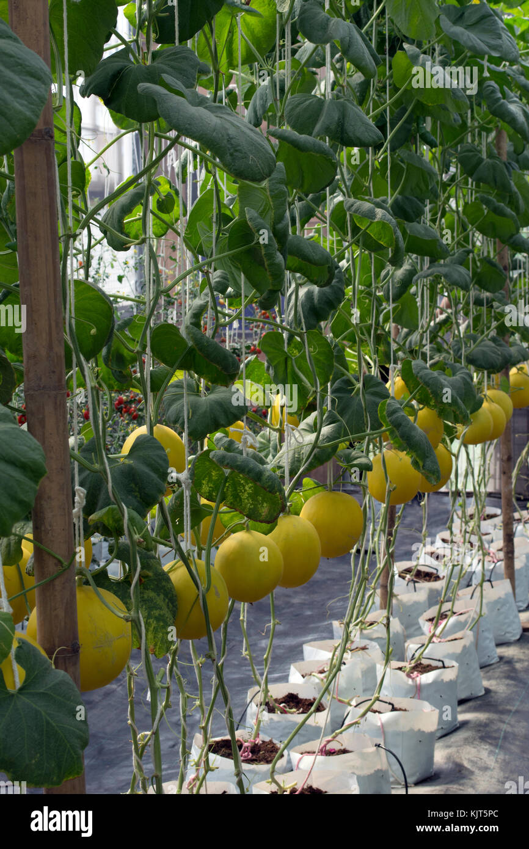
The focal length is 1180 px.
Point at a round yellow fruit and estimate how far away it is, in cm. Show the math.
Location: (98, 637)
Edge pixels: (87, 587), (107, 683)
Span in pixels = sqrt((107 - 87)^2 + (683 - 587)^2) = 98 px
Real span: about 13.5 cm
Depth = focal length * real span / span in pixels = 1180 * 13.5 / 98 = 162.6 cm
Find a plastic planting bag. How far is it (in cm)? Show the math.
Location: (347, 761)
Edge pixels: (293, 746), (389, 772)
Span in pixels = sqrt((389 - 293)^2 + (772 - 746)^2) = 99 px
Real span: about 22.9 cm
Depth = focal length * real span / span in pixels = 1180 * 22.9 / 99 = 272.9 cm
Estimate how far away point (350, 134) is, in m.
1.987
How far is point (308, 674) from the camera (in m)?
3.243
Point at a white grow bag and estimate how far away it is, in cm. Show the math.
Location: (313, 780)
Edge pixels: (254, 785), (356, 781)
Span in pixels = sqrt((356 - 254)^2 + (785 - 781)^2) = 102 px
Real span: about 22.6 cm
Depth = focal length * real span / span in pixels = 1180 * 22.6 / 102 = 261.5 cm
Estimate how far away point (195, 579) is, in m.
1.756
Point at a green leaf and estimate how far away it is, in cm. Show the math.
Location: (217, 132)
Edge pixels: (142, 84), (272, 171)
Span in pixels = sqrt((272 - 142)^2 + (171 - 84)^2) = 156 px
Real span: about 20.2 cm
Depth = focal length * real span / span in pixels = 1180 * 20.2 / 156 = 152.8 cm
